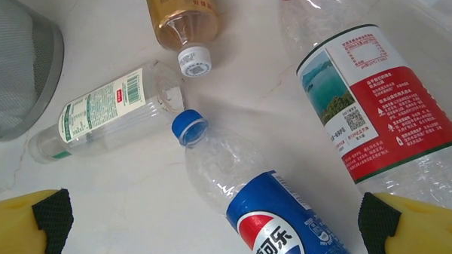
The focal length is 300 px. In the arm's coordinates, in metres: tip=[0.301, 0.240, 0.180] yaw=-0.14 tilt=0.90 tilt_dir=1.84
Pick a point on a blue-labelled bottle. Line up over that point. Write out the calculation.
Blue-labelled bottle: pixel (284, 232)
Going straight down, the gripper lands at: (293, 205)
Offset right in the picture ≈ -0.005 m
Offset up in the picture ≈ -0.016 m
Picture right, in the arm's axes = (cos(yaw), sin(yaw)) = (cos(-0.14), sin(-0.14)) = (0.990, -0.140)
Picture up, in the arm's axes = (-sin(yaw), cos(yaw)) = (0.140, 0.990)
Move = offset right × picture right + offset up × picture up = -0.005 × (0.990, -0.140) + (-0.016) × (0.140, 0.990) = (-0.007, -0.015) m
Goal = tip + move = (0.301, 0.240) + (-0.007, -0.015) = (0.294, 0.225) m
Length of the move = √((-0.007)² + (-0.015)²) = 0.017 m
Lined up already (within 0.02 m)? 0.017 < 0.02, so yes
